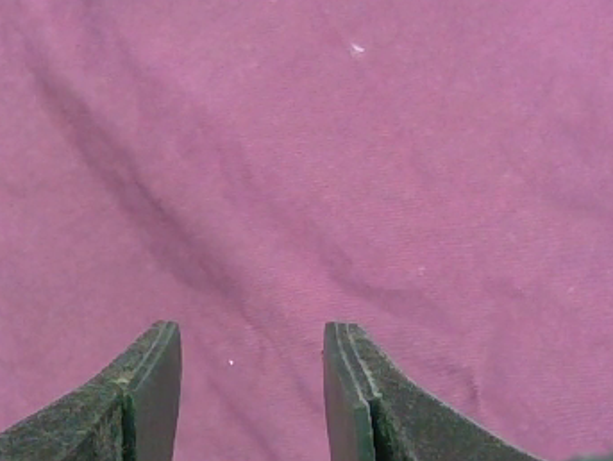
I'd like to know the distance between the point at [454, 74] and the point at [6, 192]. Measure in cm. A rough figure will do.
18 cm.
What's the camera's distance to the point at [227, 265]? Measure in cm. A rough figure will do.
27 cm.
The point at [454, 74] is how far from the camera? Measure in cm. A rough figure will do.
28 cm.
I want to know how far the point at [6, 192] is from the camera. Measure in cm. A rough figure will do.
26 cm.
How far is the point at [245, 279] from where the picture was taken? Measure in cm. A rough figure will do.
27 cm.
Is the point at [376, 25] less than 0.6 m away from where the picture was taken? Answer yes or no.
Yes.
